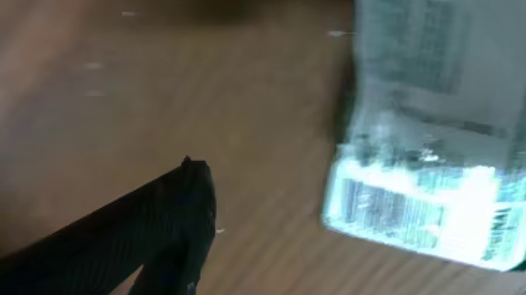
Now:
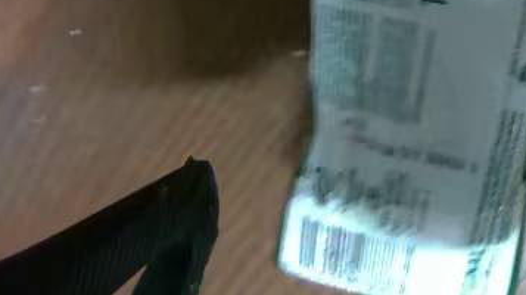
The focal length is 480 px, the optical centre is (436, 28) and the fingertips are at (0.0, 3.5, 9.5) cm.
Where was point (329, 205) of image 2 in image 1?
[371, 167]
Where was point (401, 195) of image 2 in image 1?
[437, 158]
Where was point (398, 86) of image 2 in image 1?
[436, 61]
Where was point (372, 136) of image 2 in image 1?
[412, 105]
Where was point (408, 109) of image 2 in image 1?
[445, 82]
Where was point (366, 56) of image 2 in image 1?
[408, 35]
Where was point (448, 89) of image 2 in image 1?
[481, 64]
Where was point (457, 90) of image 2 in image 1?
[488, 65]
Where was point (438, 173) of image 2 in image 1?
[470, 138]
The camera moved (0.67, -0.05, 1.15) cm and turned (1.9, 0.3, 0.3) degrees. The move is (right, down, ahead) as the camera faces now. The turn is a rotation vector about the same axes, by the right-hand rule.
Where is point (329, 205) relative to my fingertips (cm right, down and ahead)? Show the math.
Match in image 1: (371, 167)
Lens distortion: small
With the camera's turn undone = (371, 167) rotated by (-1.9, -0.3, -0.3) degrees = (369, 185)
Disparity in x = 369 - 329 = 40 px
Pixels from centre = 369 - 436 = -67 px
Depth = (focal length * move right - pixels from centre * move ahead) / disparity = (480 * 0.67 - (-67) * 1.15) / 40 = (321.6 - (-77.05)) / 40 = 398.65 / 40 = 10.0 cm
Right of the camera = (x - centre x) * depth / focal length = (329 - 436) * 10.0 / 480 = -2.2 cm
Down from the camera = (y - centre y) * depth / focal length = (205 - 28) * 10.0 / 480 = 3.7 cm
From the fingertips = (right, down, depth) - fingertips = (-2.2, 3.7, 10.0) - (0.0, 3.5, 9.5) = (-2.2, 0.2, 0.5) cm
Between the fingers? maybe
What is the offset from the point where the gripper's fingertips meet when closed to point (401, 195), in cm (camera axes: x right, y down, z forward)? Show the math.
Match in image 1: (437, 158)
Lens distortion: small
With the camera's turn undone = (437, 158) rotated by (-1.9, -0.3, -0.3) degrees = (435, 175)
Disparity in x = 435 - 401 = 34 px
Pixels from centre = 435 - 436 = -1 px
Depth = (focal length * move right - pixels from centre * move ahead) / disparity = (480 * 0.67 - (-1) * 1.15) / 34 = (321.6 - (-1.15)) / 34 = 322.75 / 34 = 9.5 cm
Right of the camera = (x - centre x) * depth / focal length = (401 - 436) * 9.5 / 480 = -0.7 cm
Down from the camera = (y - centre y) * depth / focal length = (195 - 28) * 9.5 / 480 = 3.3 cm
From the fingertips = (right, down, depth) - fingertips = (-0.7, 3.3, 9.5) - (0.0, 3.5, 9.5) = (-0.7, -0.2, 0.0) cm
Between the fingers? yes
